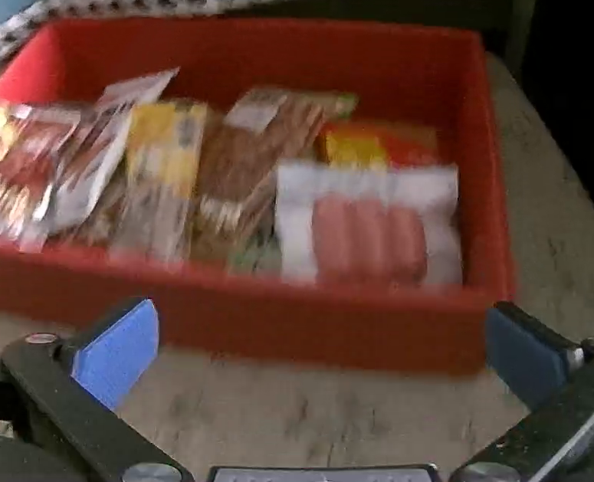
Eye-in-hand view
Depth reading at pixel (234, 451)?
Answer:
Its depth is about 200 mm.
Where along the depth axis is pixel (403, 319), counting from the camera?
Answer:
Roughly 189 mm.
Which sits in front relative to the camera, pixel (82, 30) or pixel (572, 425)?
Answer:
The nearer one is pixel (572, 425).
Pixel (403, 319) is how far from pixel (82, 30)?
Answer:
They're about 284 mm apart.
